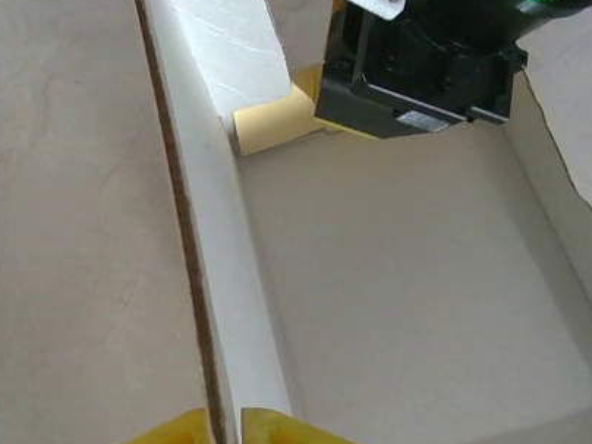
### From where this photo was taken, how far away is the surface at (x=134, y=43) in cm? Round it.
32

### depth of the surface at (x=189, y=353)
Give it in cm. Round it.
27

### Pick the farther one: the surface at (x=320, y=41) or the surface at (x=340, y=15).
surface at (x=320, y=41)

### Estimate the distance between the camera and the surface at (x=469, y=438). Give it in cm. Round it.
28

